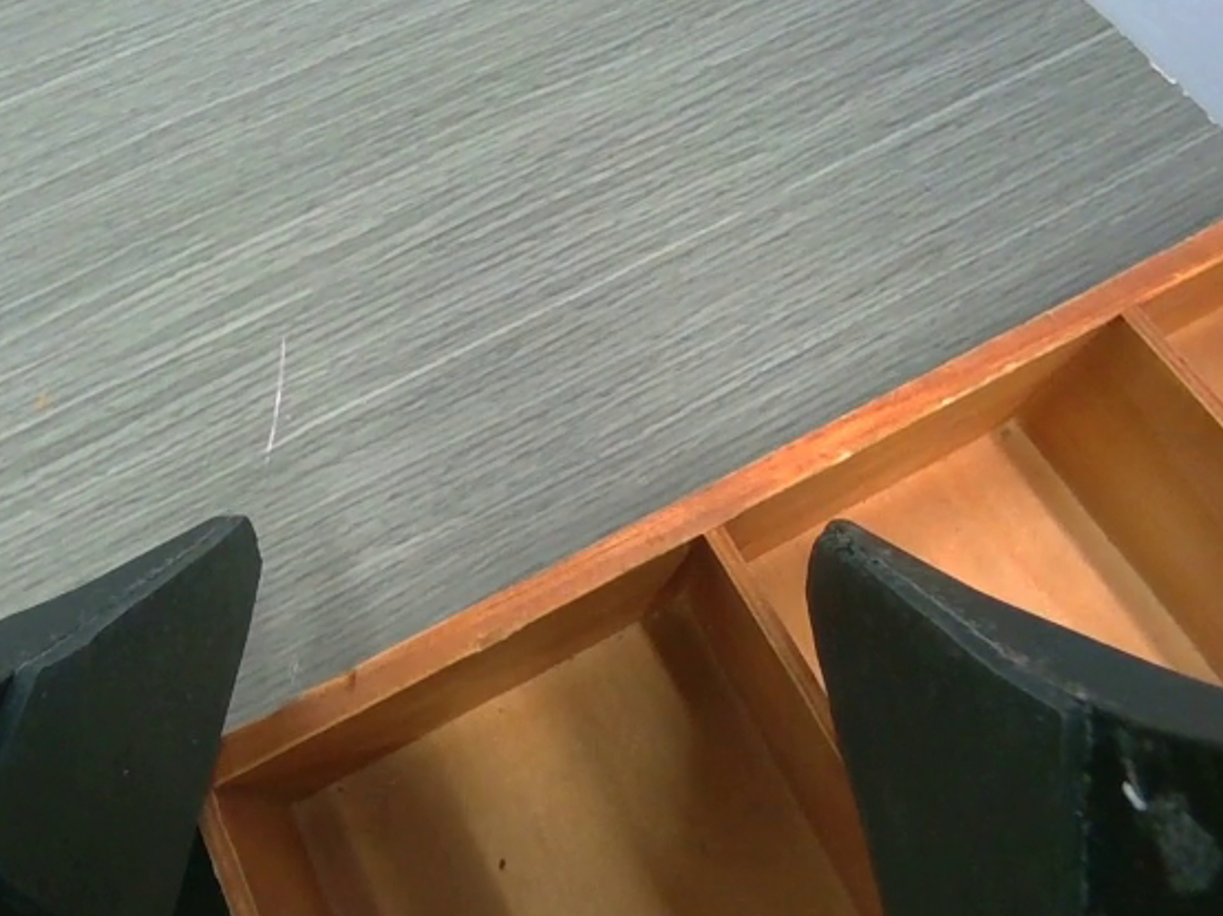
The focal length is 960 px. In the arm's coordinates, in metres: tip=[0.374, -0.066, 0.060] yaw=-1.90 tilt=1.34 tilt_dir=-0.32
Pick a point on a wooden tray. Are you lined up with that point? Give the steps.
Wooden tray: at (943, 405)
Where the gripper would land if lowered straight down: (537, 620)
Error right in the image ≈ 0.069 m
Error up in the image ≈ 0.021 m
Image right, in the arm's axes = (cos(yaw), sin(yaw)) = (cos(-1.90), sin(-1.90)) = (-0.323, -0.946)
Image up, in the arm's axes = (-sin(yaw), cos(yaw)) = (0.946, -0.323)
Move = error right * image right + error up * image up = 0.069 * (-0.323, -0.946) + 0.021 * (0.946, -0.323) = (-0.002, -0.072) m
New position = tip + move = (0.374, -0.066) + (-0.002, -0.072) = (0.372, -0.138) m
Distance to move = sqrt((-0.002)^2 + (-0.072)^2) = 0.072 m
Lined up (within 0.02 m)? 0.072 >= 0.02, so no
